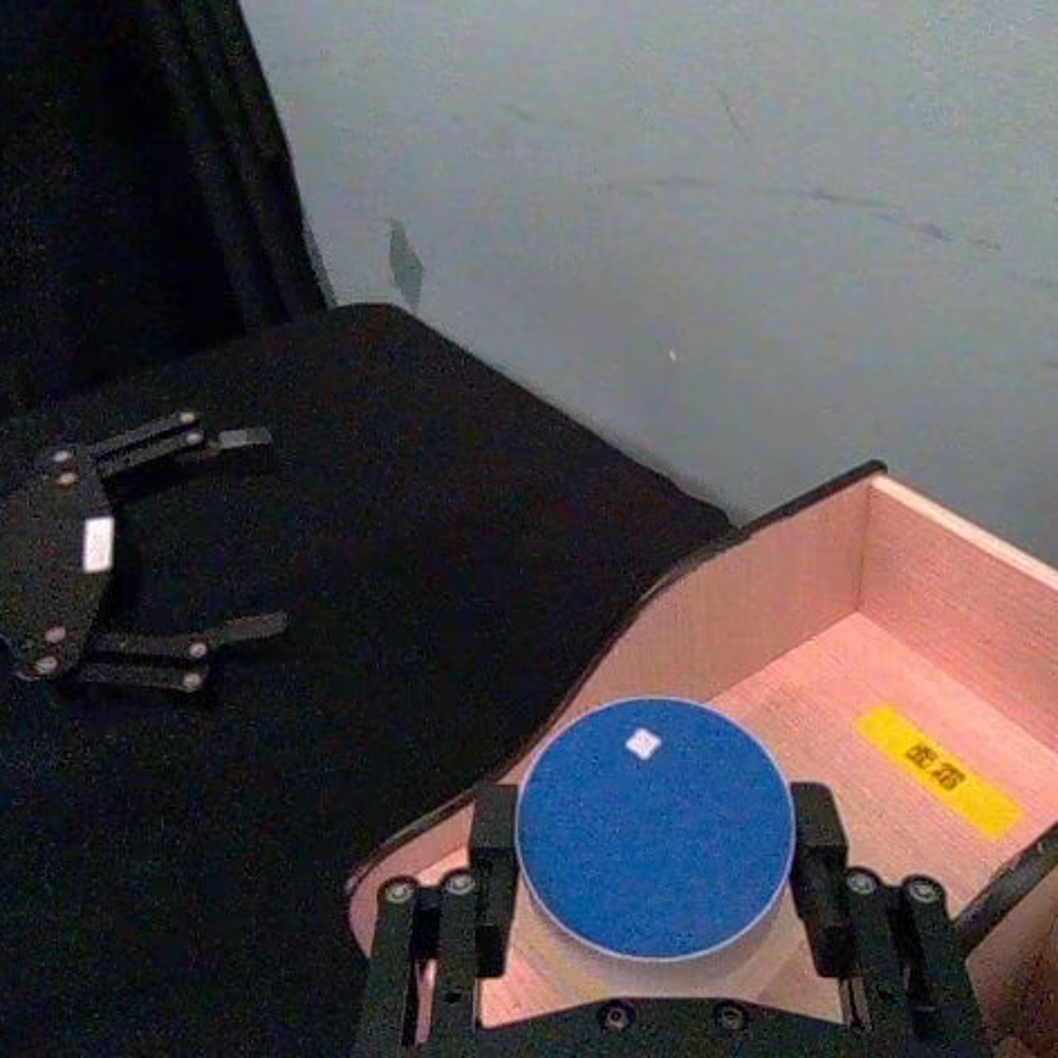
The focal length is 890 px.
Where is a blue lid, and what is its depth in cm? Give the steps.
Position in the image: (655, 834)
Edge pixels: (516, 829), (794, 829)
Size in the image = 794 - 516 = 278 px
True size ≈ 4.7 cm
Distance from the camera = focal length * true size / size in the image = 890 * 4.7 / 278 = 15.0 cm
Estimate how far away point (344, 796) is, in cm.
35.8
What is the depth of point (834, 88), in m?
0.312
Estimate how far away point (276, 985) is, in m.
0.298
